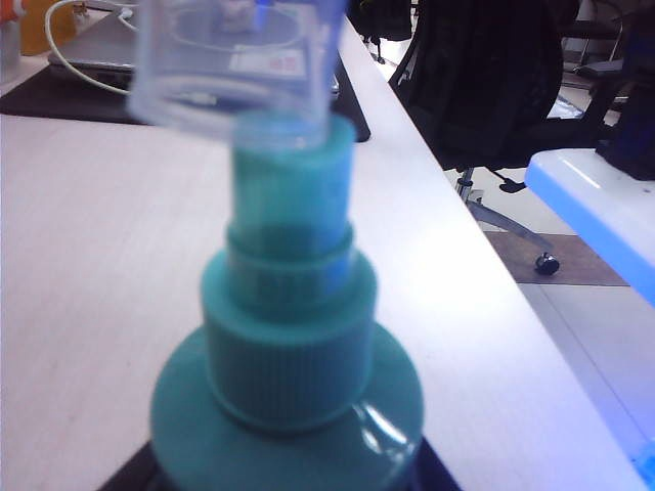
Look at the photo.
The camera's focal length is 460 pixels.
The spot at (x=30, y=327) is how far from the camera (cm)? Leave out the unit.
17.4

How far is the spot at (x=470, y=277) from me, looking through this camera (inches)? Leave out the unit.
9.0

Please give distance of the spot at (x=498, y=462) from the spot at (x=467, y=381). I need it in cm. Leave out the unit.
3.2

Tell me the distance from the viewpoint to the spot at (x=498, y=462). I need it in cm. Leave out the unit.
15.1

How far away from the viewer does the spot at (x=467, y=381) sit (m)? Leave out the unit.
0.176

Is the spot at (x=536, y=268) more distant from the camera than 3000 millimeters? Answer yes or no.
No.

